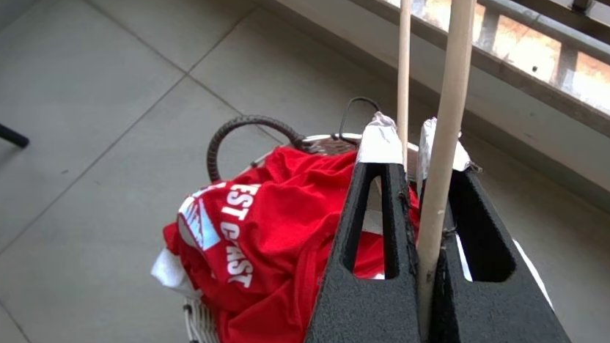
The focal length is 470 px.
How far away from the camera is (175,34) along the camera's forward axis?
1.213 metres

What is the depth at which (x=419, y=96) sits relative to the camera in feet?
3.077

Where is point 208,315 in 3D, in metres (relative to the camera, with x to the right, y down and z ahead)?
(-0.109, 0.166, 0.583)

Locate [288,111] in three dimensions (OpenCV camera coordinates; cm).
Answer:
(-3.2, -12.8, 102.9)

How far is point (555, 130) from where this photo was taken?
66.5cm

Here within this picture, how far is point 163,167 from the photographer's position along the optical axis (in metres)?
1.061

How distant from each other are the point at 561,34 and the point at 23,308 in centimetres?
107.8

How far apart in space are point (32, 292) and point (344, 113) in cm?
70.9

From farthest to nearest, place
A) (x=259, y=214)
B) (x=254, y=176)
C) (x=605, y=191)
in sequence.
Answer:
1. (x=605, y=191)
2. (x=254, y=176)
3. (x=259, y=214)

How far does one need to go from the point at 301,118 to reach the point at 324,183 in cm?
50.2

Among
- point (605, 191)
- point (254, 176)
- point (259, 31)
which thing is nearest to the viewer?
point (254, 176)

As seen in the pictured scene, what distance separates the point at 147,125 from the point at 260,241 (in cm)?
75.5

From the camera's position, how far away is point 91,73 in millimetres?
1243

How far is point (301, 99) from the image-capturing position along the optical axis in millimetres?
1030

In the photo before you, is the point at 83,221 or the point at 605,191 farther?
the point at 83,221

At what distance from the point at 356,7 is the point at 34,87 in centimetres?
89.5

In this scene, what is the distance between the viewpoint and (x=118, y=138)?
1.131 metres

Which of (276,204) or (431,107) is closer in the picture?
(276,204)

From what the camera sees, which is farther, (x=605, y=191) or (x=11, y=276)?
(x=11, y=276)

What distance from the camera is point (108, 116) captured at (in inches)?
45.98

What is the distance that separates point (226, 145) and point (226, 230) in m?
0.582

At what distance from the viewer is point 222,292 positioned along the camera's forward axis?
1.572ft

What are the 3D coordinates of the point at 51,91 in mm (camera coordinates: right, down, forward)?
(-615, -200, 1259)
